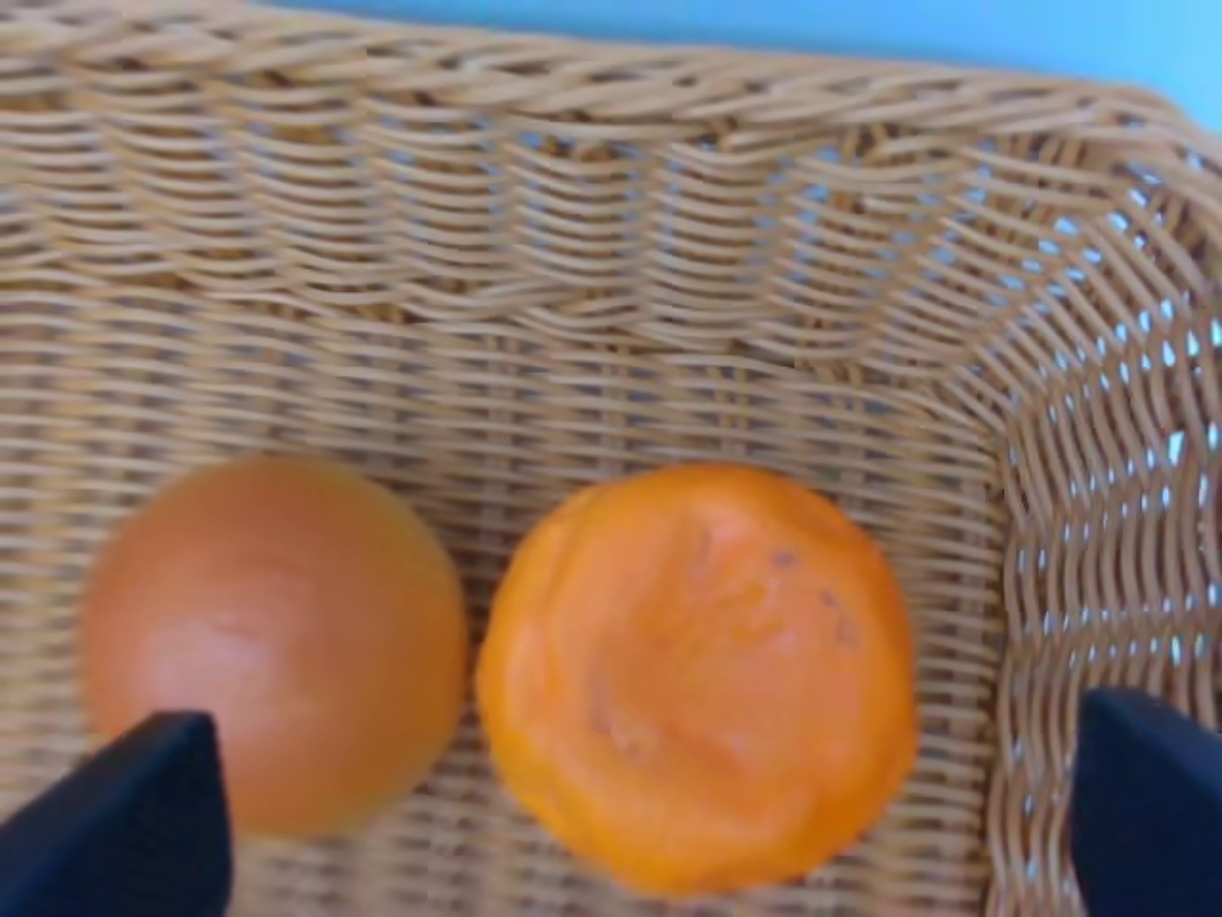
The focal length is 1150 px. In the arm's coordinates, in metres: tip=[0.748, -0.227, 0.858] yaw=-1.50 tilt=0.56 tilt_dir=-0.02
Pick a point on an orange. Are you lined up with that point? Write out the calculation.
Orange: at (697, 669)
Going straight down, the gripper lands at: (610, 725)
Offset right in the image ≈ 0.015 m
Offset up in the image ≈ 0.009 m
Image right, in the arm's axes = (cos(yaw), sin(yaw)) = (cos(-1.50), sin(-1.50)) = (0.071, -0.997)
Image up, in the arm's axes = (-sin(yaw), cos(yaw)) = (0.997, 0.071)
Move = offset right × image right + offset up × image up = 0.015 × (0.071, -0.997) + 0.009 × (0.997, 0.071) = (0.010, -0.014) m
Target = tip + move = (0.748, -0.227) + (0.010, -0.014) = (0.758, -0.241) m
Distance to move = √(0.010² + (-0.014)²) = 0.017 m
Lined up (within 0.02 m)? 0.017 < 0.02, so yes
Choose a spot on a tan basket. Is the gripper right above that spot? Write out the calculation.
Tan basket: at (575, 230)
Going straight down, the gripper lands at: (610, 725)
Offset right in the image ≈ -0.005 m
Offset up in the image ≈ 0.096 m
Image right, in the arm's axes = (cos(yaw), sin(yaw)) = (cos(-1.50), sin(-1.50)) = (0.071, -0.997)
Image up, in the arm's axes = (-sin(yaw), cos(yaw)) = (0.997, 0.071)
Move = offset right × image right + offset up × image up = -0.005 × (0.071, -0.997) + 0.096 × (0.997, 0.071) = (0.095, 0.012) m
Target = tip + move = (0.748, -0.227) + (0.095, 0.012) = (0.843, -0.215) m
Distance to move = √(0.095² + 0.012²) = 0.096 m
Lined up (within 0.02 m)? 0.096 ≥ 0.02, so no
